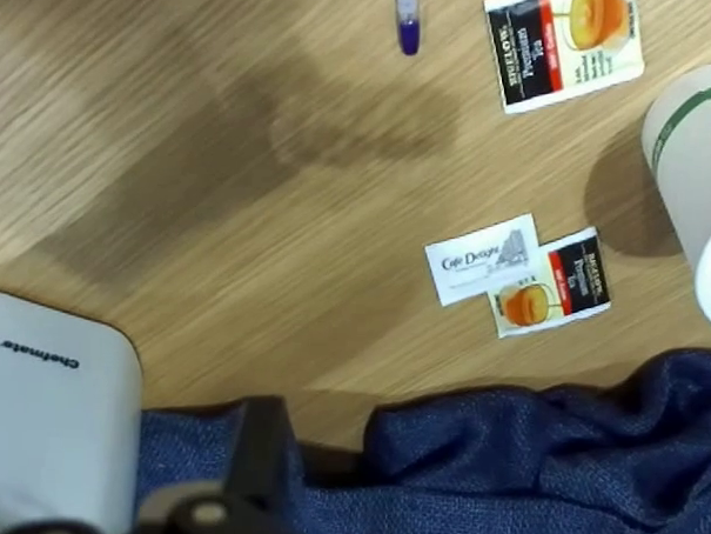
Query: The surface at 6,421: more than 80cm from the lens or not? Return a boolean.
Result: false
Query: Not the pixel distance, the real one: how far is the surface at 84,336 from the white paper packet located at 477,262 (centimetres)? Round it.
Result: roughly 21cm
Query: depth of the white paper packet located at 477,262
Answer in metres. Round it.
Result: roughly 0.45m
